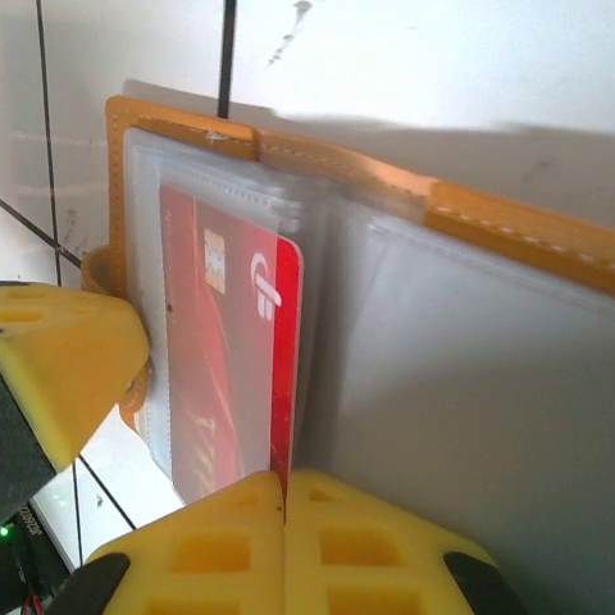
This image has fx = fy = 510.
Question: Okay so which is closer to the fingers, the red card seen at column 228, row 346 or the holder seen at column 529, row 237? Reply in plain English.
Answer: Weighing the red card seen at column 228, row 346 against the holder seen at column 529, row 237, the one closer to the hand is the red card.

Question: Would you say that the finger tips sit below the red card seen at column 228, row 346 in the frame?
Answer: Yes.

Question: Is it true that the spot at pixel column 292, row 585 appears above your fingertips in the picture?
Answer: No.

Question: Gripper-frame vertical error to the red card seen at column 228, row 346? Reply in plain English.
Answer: For the arm to point straight at the red card seen at column 228, row 346, its up/down shift in the gripper's frame is 2.1 cm up.

